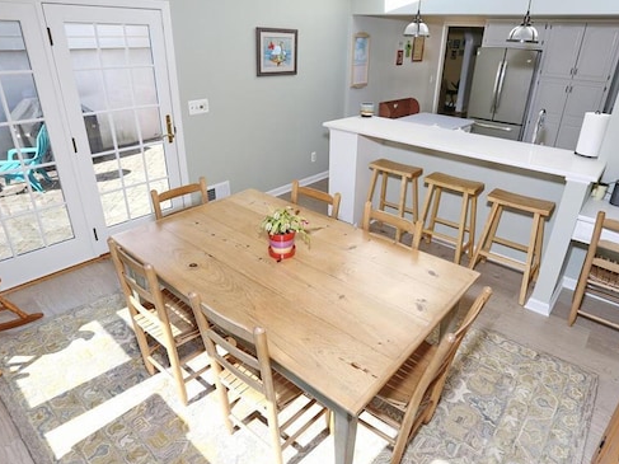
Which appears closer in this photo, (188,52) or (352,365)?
(352,365)

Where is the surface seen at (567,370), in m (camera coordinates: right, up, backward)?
(1.56, -0.83, -2.31)

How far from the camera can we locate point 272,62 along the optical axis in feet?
13.8

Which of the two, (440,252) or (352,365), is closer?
(352,365)

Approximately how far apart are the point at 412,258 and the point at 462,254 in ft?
5.55

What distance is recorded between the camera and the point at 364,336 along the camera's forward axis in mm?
1507

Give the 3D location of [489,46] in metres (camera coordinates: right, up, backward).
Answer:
(2.51, 2.58, -5.22)

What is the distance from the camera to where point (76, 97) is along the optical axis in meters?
2.99

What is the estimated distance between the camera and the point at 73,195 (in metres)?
3.20

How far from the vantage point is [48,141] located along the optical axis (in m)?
2.98

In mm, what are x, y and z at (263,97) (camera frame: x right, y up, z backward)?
(-497, 1492, -4286)

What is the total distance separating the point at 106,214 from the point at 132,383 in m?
1.87

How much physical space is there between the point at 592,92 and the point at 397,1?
2.62 meters

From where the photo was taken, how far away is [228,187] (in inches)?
170

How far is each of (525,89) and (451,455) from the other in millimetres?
4928

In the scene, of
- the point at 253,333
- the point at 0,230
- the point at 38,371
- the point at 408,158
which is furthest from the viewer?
the point at 408,158

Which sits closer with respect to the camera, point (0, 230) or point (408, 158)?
point (0, 230)

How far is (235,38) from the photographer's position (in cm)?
383

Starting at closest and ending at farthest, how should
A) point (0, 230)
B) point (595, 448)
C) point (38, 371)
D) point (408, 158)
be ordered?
point (595, 448), point (38, 371), point (0, 230), point (408, 158)

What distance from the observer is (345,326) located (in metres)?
1.56

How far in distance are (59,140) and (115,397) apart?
6.45 ft

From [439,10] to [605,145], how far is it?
230 cm

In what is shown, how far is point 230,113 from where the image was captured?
13.3 feet
